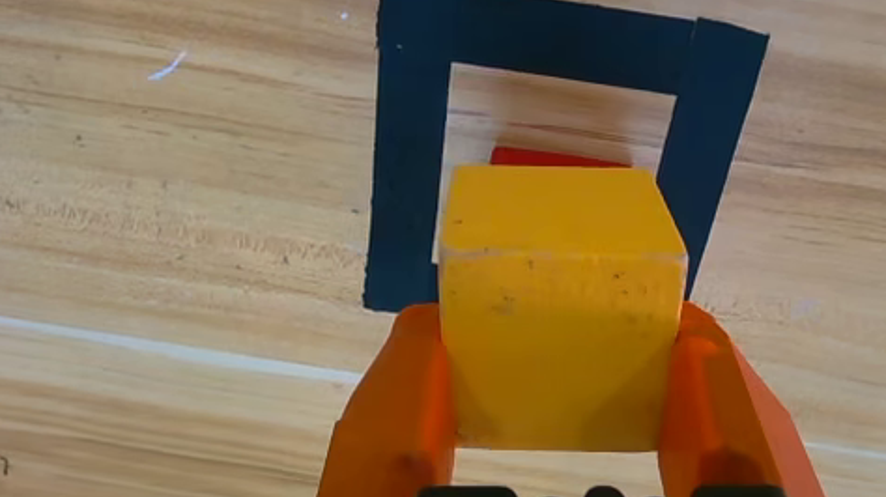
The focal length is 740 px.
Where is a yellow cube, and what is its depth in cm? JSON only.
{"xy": [561, 260], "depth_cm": 12.1}
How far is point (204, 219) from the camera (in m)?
0.226
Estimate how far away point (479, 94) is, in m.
0.203
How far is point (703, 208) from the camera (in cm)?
21.6
